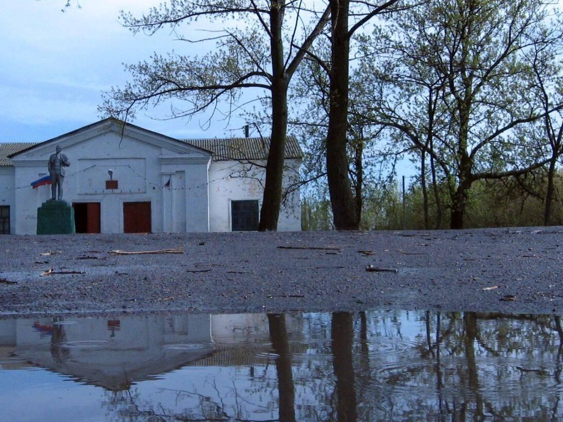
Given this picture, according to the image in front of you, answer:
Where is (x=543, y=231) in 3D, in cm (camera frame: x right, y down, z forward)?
(345, 27, 1060)

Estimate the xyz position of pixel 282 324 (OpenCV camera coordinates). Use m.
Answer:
(0.00, 0.67, 4.61)

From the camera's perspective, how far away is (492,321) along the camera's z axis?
15.2 feet

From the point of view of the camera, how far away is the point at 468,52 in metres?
32.2

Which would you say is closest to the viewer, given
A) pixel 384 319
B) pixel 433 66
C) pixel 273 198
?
pixel 384 319

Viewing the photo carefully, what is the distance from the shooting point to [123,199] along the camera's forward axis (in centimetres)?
4172

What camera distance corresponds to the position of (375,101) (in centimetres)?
3309

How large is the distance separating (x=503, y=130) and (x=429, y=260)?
26122mm

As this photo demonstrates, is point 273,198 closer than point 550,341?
No

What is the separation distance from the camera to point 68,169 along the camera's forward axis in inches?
1638

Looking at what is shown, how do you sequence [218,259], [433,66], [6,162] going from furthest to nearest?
[6,162], [433,66], [218,259]

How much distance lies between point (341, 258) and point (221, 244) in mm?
1999

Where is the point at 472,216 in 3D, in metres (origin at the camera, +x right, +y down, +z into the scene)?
(8.74, 0.24, 36.59)

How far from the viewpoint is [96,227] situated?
4170 centimetres

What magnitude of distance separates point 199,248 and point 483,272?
346 centimetres

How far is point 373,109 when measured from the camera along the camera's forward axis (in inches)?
1294

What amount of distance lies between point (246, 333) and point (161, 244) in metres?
5.63

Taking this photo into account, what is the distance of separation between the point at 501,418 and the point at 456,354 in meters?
1.09

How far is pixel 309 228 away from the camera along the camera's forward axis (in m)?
49.9

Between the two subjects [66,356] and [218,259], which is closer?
[66,356]

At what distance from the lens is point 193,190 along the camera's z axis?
4193cm

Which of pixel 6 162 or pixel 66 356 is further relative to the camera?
pixel 6 162

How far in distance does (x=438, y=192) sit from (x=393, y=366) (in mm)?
31169
